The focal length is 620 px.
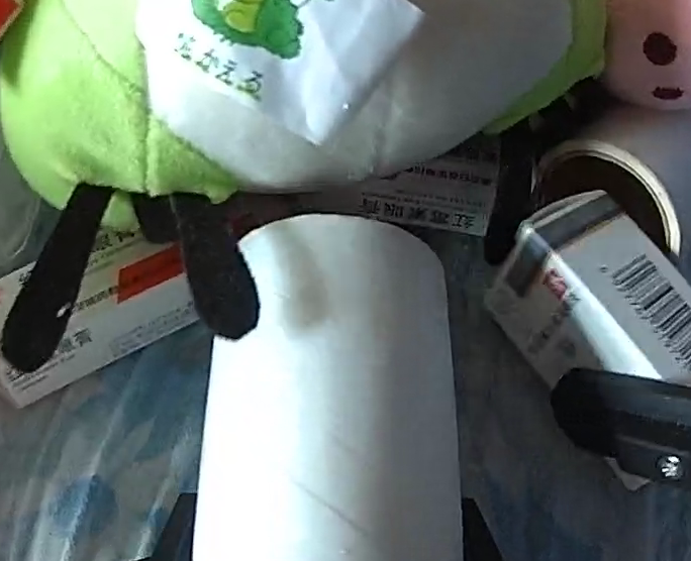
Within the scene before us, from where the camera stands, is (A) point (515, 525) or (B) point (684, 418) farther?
(A) point (515, 525)

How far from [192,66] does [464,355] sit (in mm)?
98

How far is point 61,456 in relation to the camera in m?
0.125

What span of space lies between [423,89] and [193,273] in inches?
1.83

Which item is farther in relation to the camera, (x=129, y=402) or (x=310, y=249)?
(x=129, y=402)

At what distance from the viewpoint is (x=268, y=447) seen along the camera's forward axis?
0.095 metres

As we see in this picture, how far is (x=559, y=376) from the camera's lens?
5.50 inches

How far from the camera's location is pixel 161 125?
0.094 meters

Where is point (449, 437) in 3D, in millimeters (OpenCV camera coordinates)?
(18, 27, 106)

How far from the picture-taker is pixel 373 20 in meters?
0.078

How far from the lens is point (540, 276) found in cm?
13.1

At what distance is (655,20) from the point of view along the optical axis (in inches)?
4.71

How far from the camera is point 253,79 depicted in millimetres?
79

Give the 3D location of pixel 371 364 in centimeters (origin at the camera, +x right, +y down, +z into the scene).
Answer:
(0.4, 1.4, 10.3)

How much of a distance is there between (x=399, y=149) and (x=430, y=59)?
0.019 m

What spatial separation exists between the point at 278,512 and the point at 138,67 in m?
0.071

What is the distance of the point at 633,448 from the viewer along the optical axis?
11.0 centimetres

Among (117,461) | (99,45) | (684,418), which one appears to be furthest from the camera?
(117,461)

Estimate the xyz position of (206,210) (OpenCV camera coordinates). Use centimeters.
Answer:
(-2.4, -1.3, 10.7)

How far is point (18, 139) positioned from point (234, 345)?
0.058 metres

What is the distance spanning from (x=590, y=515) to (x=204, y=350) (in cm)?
9.9

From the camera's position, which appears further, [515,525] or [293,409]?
[515,525]

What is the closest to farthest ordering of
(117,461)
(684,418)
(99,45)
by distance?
(99,45) → (684,418) → (117,461)
